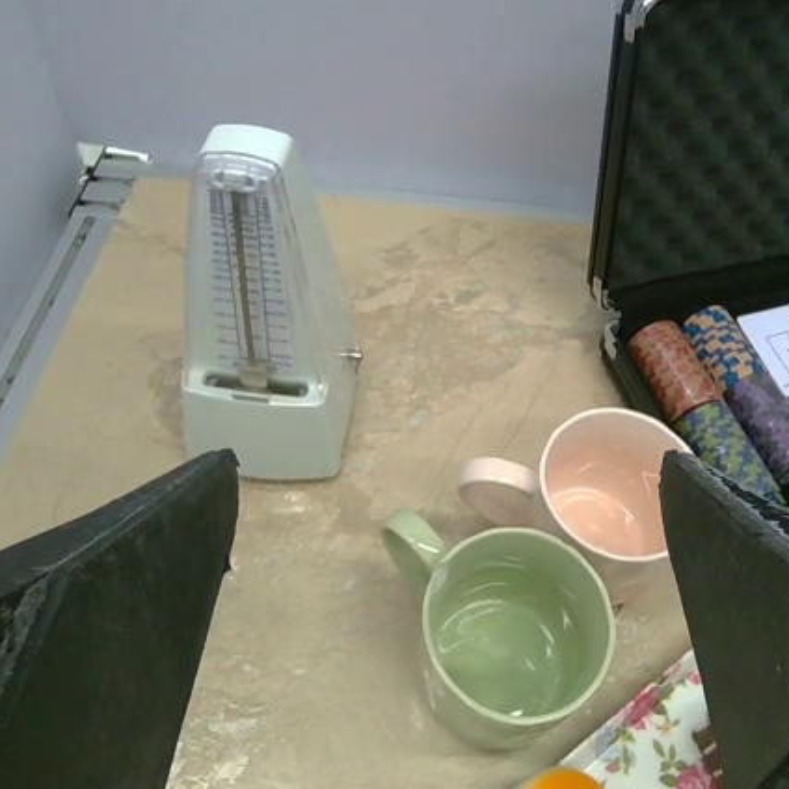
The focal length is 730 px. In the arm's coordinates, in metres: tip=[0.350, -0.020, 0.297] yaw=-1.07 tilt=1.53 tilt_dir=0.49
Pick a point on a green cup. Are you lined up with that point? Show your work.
Green cup: at (518, 622)
Going straight down, the gripper lands at: (404, 745)
Offset right in the image ~ 0.059 m
Offset up in the image ~ 0.059 m
Image right, in the arm's axes = (cos(yaw), sin(yaw)) = (cos(-1.07), sin(-1.07)) = (0.480, -0.877)
Image up, in the arm's axes = (-sin(yaw), cos(yaw)) = (0.877, 0.480)
Move = offset right * image right + offset up * image up = 0.059 * (0.480, -0.877) + 0.059 * (0.877, 0.480) = (0.080, -0.023) m
New position = tip + move = (0.350, -0.020) + (0.080, -0.023) = (0.430, -0.043) m
Distance to move = sqrt(0.080**2 + (-0.023)**2) = 0.083 m
Lined up (within 0.02 m)? 0.083 >= 0.02, so no
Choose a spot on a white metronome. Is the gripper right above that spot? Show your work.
White metronome: at (274, 356)
Going straight down, the gripper lands at: (404, 745)
Offset right in the image ~ -0.082 m
Offset up in the image ~ 0.168 m
Image right, in the arm's axes = (cos(yaw), sin(yaw)) = (cos(-1.07), sin(-1.07)) = (0.480, -0.877)
Image up, in the arm's axes = (-sin(yaw), cos(yaw)) = (0.877, 0.480)
Move = offset right * image right + offset up * image up = -0.082 * (0.480, -0.877) + 0.168 * (0.877, 0.480) = (0.108, 0.153) m
New position = tip + move = (0.350, -0.020) + (0.108, 0.153) = (0.458, 0.133) m
Distance to move = sqrt(0.108**2 + 0.153**2) = 0.187 m
Lined up (within 0.02 m)? 0.187 >= 0.02, so no
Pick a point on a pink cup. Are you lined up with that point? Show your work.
Pink cup: at (592, 492)
Going straight down, the gripper lands at: (404, 745)
Offset right in the image ~ 0.107 m
Offset up in the image ~ 0.140 m
Image right, in the arm's axes = (cos(yaw), sin(yaw)) = (cos(-1.07), sin(-1.07)) = (0.480, -0.877)
Image up, in the arm's axes = (-sin(yaw), cos(yaw)) = (0.877, 0.480)
Move = offset right * image right + offset up * image up = 0.107 * (0.480, -0.877) + 0.140 * (0.877, 0.480) = (0.174, -0.027) m
New position = tip + move = (0.350, -0.020) + (0.174, -0.027) = (0.524, -0.047) m
Distance to move = sqrt(0.174**2 + (-0.027)**2) = 0.176 m
Lined up (within 0.02 m)? 0.176 >= 0.02, so no
